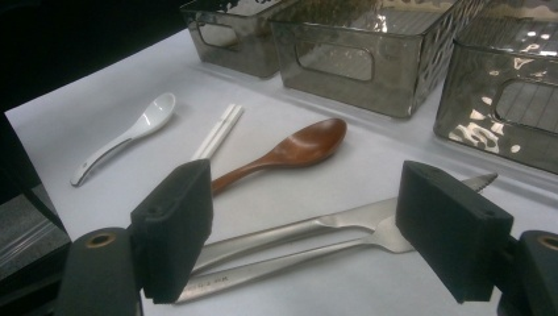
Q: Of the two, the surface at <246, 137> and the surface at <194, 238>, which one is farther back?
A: In this photo, of the surface at <246, 137> and the surface at <194, 238>, the more distant one is the surface at <246, 137>.
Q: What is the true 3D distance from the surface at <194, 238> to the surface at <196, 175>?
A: Straight-line distance, the surface at <194, 238> to the surface at <196, 175>: 2 cm.
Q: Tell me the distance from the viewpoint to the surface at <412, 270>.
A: The surface at <412, 270> sits 16 cm from the camera.
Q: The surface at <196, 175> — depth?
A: The surface at <196, 175> appears at a camera distance of 8 cm.
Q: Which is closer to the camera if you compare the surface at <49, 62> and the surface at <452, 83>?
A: Weighing the surface at <49, 62> against the surface at <452, 83> for camera distance, the nearer is the surface at <452, 83>.
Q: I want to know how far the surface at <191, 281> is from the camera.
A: From the lens, the surface at <191, 281> is about 18 cm away.
